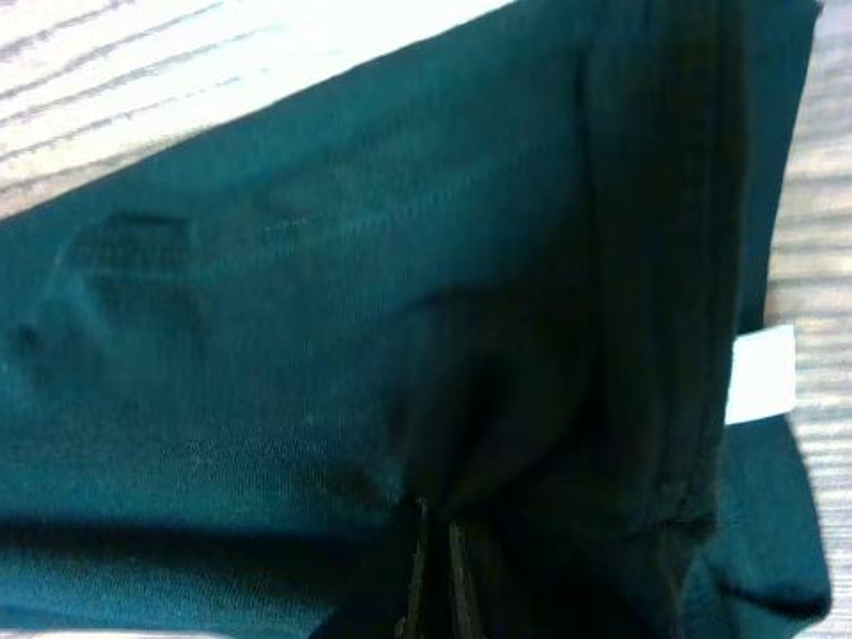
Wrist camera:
the small white label @ x=764, y=375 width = 0.7 in.
the small white label @ x=764, y=375 depth (from camera) = 6.3 in.
real distance the small white label @ x=764, y=375 to the cloth @ x=403, y=295 = 4.1 in.
the cloth @ x=403, y=295 distance to camera = 6.6 in.
